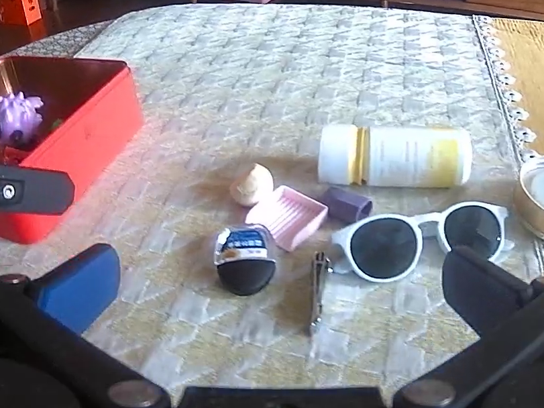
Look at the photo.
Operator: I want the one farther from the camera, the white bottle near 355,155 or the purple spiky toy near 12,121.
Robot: The purple spiky toy
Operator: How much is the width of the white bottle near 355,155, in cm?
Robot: 4.2 cm
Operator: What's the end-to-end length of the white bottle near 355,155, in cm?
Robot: 11.0 cm
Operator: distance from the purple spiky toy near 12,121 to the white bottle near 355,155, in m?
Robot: 0.304 m
